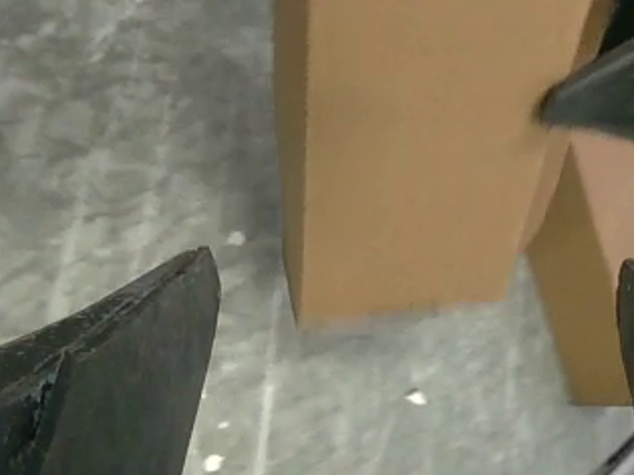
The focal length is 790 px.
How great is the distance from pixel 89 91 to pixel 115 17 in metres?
0.04

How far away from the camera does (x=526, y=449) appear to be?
52.2cm

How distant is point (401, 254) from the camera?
0.30 meters

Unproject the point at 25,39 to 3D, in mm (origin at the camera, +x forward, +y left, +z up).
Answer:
(296, 105, 72)

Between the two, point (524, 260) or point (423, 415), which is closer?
point (423, 415)

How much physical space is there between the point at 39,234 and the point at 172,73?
0.301ft

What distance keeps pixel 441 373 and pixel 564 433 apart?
163 mm

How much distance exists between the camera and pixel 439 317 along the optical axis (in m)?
0.47

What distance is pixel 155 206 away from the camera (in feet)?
1.08

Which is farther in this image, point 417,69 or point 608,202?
point 608,202

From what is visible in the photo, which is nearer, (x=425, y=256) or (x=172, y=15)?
(x=425, y=256)

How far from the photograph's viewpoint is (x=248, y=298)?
360 millimetres

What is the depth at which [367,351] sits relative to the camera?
0.42 m

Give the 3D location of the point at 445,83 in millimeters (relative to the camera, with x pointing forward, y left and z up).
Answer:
(248, -41, 49)

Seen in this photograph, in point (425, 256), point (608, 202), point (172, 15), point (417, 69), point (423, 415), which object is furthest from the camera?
point (608, 202)

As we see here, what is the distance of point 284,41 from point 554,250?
34.0cm

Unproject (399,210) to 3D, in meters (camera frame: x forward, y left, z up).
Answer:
(0.286, -0.030, 0.010)

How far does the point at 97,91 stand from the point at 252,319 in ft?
0.39

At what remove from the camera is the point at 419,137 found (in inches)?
10.34

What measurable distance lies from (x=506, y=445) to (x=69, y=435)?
1.474 feet

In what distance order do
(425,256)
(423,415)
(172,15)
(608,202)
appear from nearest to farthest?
(425,256) < (172,15) < (423,415) < (608,202)

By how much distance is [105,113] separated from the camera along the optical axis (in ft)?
1.04

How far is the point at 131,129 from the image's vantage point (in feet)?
1.07
